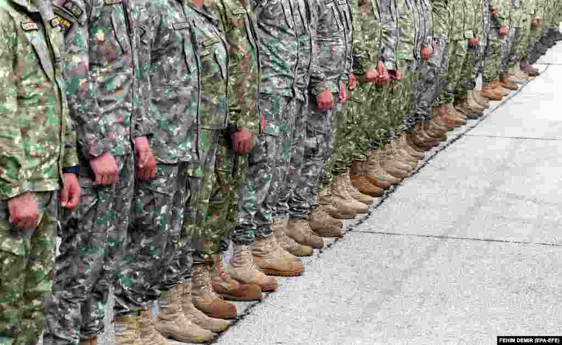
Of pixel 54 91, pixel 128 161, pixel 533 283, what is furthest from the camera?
pixel 533 283

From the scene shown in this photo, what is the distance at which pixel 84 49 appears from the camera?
12.7ft

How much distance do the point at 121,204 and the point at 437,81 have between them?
7036 millimetres

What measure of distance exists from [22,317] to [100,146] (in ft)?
2.49

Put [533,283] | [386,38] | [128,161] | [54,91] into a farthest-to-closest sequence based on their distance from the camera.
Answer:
[386,38]
[533,283]
[128,161]
[54,91]

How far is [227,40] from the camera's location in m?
5.39

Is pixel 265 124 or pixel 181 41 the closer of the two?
pixel 181 41

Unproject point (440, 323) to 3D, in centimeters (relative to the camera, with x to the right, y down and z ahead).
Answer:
(86, 82, 550)

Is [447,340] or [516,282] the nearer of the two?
[447,340]

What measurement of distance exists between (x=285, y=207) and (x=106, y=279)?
2.49 m

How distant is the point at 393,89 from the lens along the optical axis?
9.12m

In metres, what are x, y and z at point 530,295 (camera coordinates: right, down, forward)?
(1.49, 0.73, 6.05)

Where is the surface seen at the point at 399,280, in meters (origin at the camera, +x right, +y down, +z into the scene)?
(0.73, 0.67, 6.28)

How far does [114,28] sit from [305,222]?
323cm

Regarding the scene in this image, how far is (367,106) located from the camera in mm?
8469

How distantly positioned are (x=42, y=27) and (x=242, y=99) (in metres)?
2.02

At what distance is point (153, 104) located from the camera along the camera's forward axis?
470 centimetres

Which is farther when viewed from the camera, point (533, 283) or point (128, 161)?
point (533, 283)

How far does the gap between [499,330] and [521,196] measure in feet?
11.5

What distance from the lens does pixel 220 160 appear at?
5484 millimetres

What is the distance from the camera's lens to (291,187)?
6.71 m

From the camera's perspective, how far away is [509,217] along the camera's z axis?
8.04 m

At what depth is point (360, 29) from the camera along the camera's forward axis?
26.1ft
